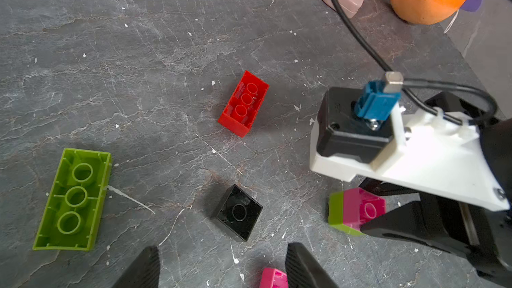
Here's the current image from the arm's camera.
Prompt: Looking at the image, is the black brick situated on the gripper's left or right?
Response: Relative to the gripper, the black brick is on the right.

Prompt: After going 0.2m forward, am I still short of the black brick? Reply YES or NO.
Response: NO.

